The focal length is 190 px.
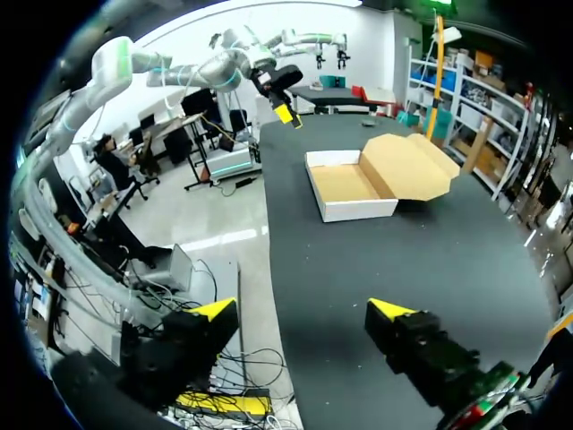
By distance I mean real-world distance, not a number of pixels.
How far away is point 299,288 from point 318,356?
0.336ft

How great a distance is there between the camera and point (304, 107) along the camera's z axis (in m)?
2.882

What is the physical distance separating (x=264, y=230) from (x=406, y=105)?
11.366ft

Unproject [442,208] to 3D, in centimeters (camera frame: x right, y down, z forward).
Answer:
(34.1, -5.1, 34.9)

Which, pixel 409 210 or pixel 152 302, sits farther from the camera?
pixel 152 302

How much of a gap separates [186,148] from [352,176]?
9.172 ft

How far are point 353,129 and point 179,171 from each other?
2475 millimetres

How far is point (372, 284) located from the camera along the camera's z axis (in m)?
0.256

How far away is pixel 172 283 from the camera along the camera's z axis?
0.830m

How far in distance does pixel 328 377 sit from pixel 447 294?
225 millimetres

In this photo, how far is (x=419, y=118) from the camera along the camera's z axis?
2.182 m

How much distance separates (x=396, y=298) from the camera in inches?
9.28

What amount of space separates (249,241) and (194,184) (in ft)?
3.612

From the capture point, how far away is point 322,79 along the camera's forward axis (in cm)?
180.7

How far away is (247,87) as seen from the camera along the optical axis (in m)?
2.342

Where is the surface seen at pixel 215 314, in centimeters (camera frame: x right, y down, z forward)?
(-4.5, 4.5, 8.6)

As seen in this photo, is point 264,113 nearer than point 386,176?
No

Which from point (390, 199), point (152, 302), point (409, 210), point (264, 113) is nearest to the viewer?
point (390, 199)

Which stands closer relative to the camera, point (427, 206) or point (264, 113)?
point (427, 206)

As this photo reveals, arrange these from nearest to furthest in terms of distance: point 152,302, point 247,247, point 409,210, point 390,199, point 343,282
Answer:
point 343,282 < point 390,199 < point 409,210 < point 152,302 < point 247,247

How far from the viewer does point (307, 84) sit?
8.262 feet

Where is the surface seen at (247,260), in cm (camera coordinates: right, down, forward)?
(-33.5, 19.8, 117.6)

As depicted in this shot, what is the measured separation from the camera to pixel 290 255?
11.85 inches
